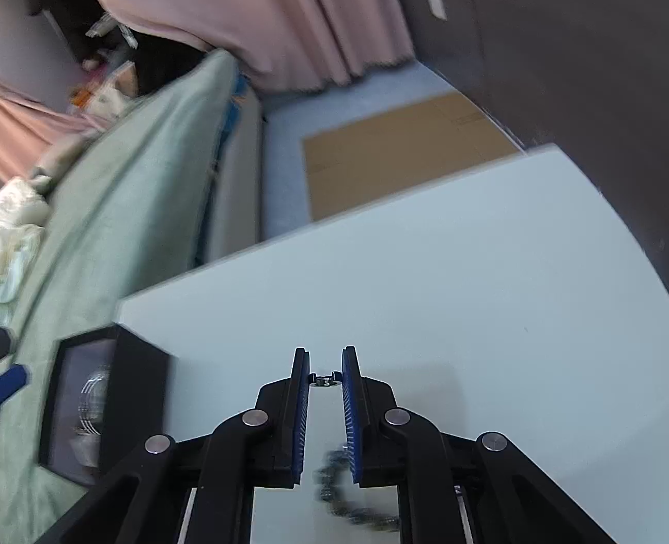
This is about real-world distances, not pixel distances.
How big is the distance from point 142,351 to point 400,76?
1.56 metres

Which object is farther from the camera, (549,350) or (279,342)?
(279,342)

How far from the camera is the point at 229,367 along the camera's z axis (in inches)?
7.71

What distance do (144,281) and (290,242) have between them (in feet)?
0.78

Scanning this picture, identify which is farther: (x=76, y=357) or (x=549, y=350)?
(x=76, y=357)

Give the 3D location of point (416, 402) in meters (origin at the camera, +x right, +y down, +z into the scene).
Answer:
(0.042, 0.066, 0.147)

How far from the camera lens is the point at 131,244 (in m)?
0.37

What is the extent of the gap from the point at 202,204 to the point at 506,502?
2.043 ft

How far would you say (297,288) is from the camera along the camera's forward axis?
21.3 centimetres

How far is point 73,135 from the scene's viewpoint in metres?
1.15

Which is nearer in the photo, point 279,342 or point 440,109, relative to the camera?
point 279,342

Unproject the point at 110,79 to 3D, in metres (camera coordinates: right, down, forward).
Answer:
(-1.196, -1.055, 1.155)

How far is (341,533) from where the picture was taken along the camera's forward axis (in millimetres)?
118

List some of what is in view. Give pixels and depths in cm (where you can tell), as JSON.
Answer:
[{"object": "chain", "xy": [348, 494]}, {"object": "box", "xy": [136, 386], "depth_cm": 17.2}]

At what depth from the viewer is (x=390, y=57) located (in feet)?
4.13

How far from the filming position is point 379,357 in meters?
0.17

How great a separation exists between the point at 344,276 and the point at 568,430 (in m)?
0.16

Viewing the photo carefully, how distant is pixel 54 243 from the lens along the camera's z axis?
56.0cm
